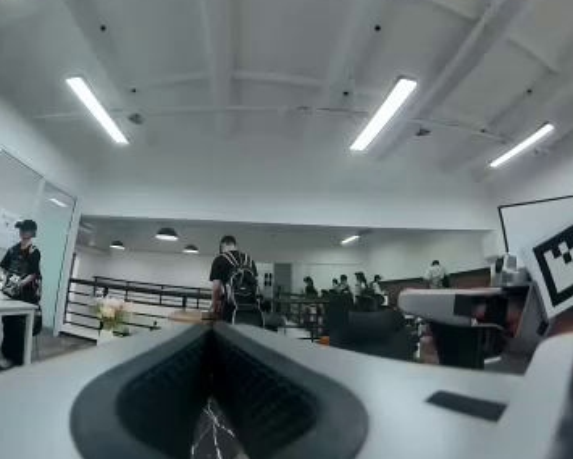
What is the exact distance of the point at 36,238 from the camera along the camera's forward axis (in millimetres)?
2175

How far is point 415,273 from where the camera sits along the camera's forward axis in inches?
217.62

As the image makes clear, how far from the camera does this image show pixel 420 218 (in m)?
4.48

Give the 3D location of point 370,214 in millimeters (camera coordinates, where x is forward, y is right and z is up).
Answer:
(4297, 1431, 245)

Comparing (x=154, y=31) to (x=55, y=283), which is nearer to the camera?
(x=154, y=31)

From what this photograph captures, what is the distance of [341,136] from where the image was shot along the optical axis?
168.76 inches

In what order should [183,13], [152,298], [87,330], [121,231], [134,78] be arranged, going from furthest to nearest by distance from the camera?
[121,231]
[152,298]
[87,330]
[134,78]
[183,13]

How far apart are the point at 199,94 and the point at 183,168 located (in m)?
1.29

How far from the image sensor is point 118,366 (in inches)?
2.19

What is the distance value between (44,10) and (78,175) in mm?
2657

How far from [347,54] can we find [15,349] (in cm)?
479.1

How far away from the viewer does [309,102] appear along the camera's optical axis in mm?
3437

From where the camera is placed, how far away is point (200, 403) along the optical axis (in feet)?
0.31

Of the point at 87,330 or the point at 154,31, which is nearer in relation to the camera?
the point at 154,31

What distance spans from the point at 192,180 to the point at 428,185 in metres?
4.39

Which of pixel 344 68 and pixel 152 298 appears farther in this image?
pixel 152 298

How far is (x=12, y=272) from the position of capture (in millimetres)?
1384

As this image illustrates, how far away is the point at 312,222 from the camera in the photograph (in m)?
4.03

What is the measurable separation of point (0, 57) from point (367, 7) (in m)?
4.06

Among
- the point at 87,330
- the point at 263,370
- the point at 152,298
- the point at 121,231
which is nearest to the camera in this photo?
the point at 263,370

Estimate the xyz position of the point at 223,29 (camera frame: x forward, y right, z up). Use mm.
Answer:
(2071, -527, 2135)

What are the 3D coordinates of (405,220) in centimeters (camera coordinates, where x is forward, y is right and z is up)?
(441.7, 212.0, 13.0)

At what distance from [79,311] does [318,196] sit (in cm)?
455.3
